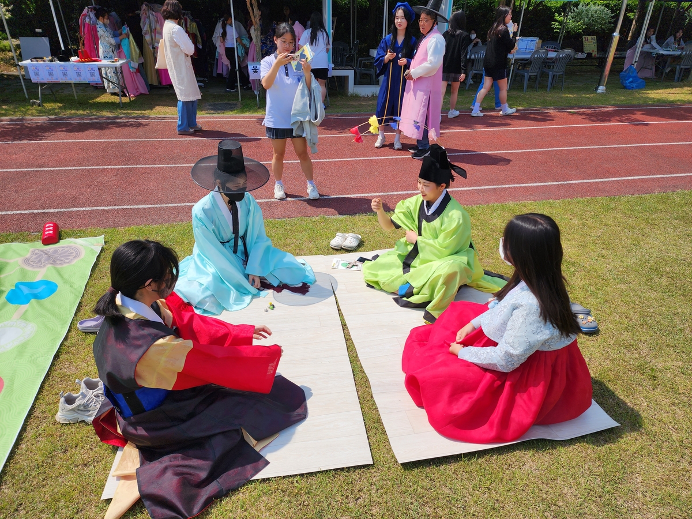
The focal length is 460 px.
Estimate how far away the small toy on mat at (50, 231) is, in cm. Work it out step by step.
Opposite edges: (50, 221), (50, 244)
Real size parallel to the image plane ≈ 26.0 cm
Size in pixels = 244 − 221 = 23 px
Depth = focal length × real size / size in pixels = 460 × 26.0 / 23 = 520.0 cm
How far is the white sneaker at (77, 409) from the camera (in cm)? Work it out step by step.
Opposite edges: (59, 404), (101, 403)
Real size parallel to the image plane ≈ 29.1 cm
Size in pixels = √((101 − 59)² + (404 − 403)²) = 42 px
Depth = focal length × real size / size in pixels = 460 × 29.1 / 42 = 318.7 cm
